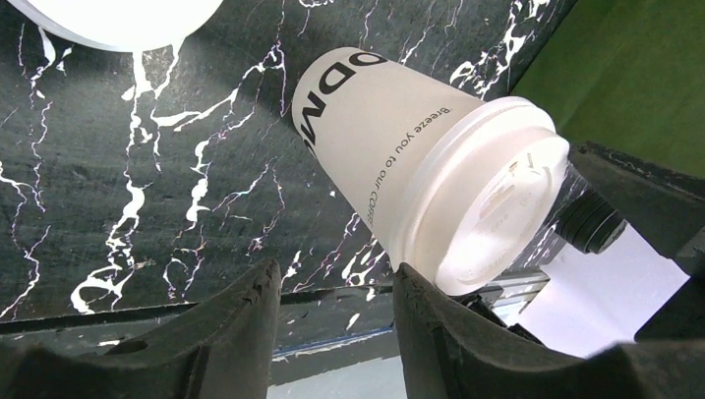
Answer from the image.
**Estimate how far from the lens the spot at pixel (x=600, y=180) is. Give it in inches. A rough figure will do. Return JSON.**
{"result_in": 7}

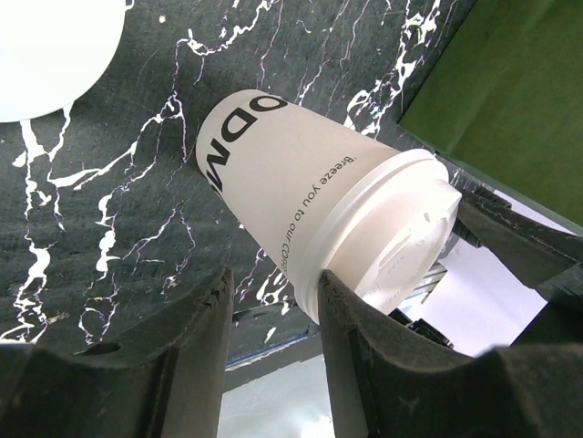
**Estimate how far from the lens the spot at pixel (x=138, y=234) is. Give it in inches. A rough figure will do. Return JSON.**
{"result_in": 9}

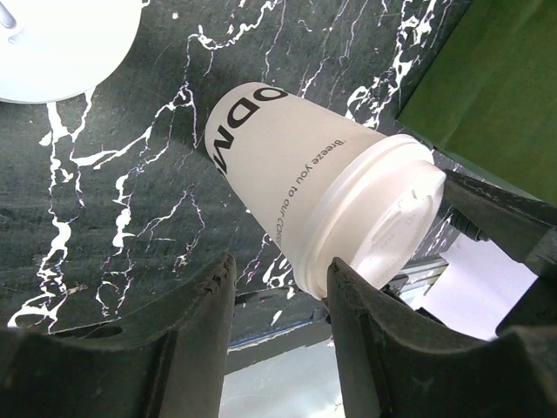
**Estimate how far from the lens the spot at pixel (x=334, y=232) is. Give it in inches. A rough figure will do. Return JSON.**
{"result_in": 6}

